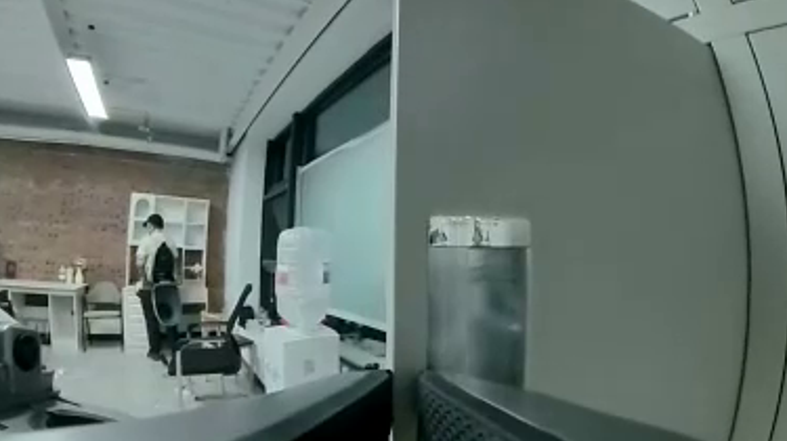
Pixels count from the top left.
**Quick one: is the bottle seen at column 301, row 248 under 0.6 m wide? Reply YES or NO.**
YES

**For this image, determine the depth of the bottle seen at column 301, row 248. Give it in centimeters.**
Approx. 142.1 cm

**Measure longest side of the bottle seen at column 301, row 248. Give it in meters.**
Approx. 0.475 m

